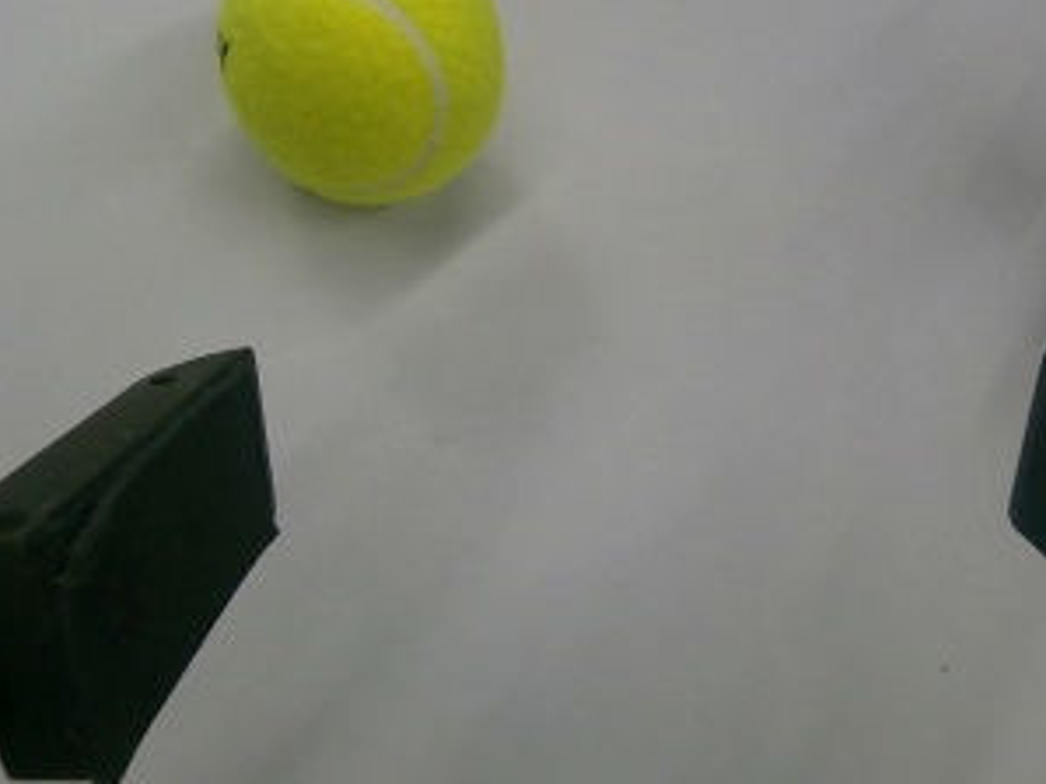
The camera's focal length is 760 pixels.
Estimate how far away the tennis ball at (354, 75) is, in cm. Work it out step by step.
Real size ≈ 6.0 cm
Opposite edges: (222, 75), (502, 75)
Size in pixels = 502 - 222 = 280 px
Depth = focal length · real size / size in pixels = 760 · 6.0 / 280 = 16.3 cm
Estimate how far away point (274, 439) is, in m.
0.17
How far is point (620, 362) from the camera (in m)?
0.20
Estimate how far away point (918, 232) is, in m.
0.26
